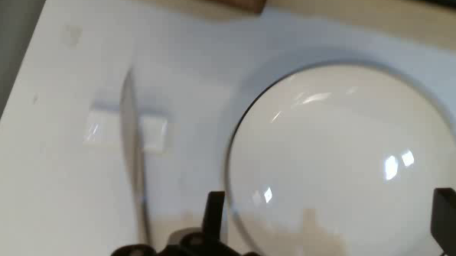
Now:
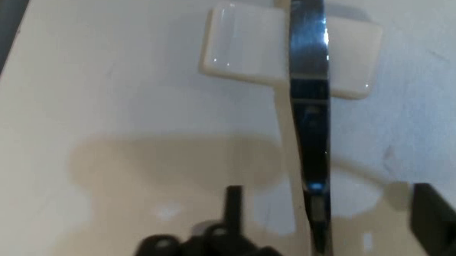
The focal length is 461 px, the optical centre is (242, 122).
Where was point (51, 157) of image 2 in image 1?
[9, 199]
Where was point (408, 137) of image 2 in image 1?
[191, 178]
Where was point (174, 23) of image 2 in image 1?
[73, 124]
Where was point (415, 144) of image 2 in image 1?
[195, 181]
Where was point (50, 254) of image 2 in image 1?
[8, 251]
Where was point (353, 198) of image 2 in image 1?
[164, 211]
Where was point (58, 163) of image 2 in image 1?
[13, 202]
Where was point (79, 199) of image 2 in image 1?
[23, 221]
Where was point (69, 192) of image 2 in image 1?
[18, 217]
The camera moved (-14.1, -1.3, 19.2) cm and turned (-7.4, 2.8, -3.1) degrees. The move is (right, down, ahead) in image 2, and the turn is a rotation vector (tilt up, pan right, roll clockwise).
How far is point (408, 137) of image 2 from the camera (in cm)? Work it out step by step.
Match in image 1: (191, 178)
Lens distortion: small
Corrected for the turn = (191, 178) rotated by (7.4, -2.8, 3.1) degrees = (167, 115)
Shift in x = 167 - 408 = -241 px
Pixels from centre = 167 - 242 = -75 px
Depth = (focal length * move right - pixels from centre * move ahead) / shift = (461 * (-14.1) - (-75) * 19.2) / (-241) = (-6500.1 - (-1440)) / (-241) = -5060.1 / (-241) = 21.0 cm
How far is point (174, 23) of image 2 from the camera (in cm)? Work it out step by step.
Match in image 1: (73, 124)
Lens distortion: small
Corrected for the turn = (73, 124) rotated by (7.4, -2.8, 3.1) degrees = (47, 54)
Shift in x = 47 - 174 = -127 px
Pixels from centre = 47 - 242 = -195 px
Depth = (focal length * move right - pixels from centre * move ahead) / shift = (461 * (-14.1) - (-195) * 19.2) / (-127) = (-6500.1 - (-3744)) / (-127) = -2756.1 / (-127) = 21.7 cm
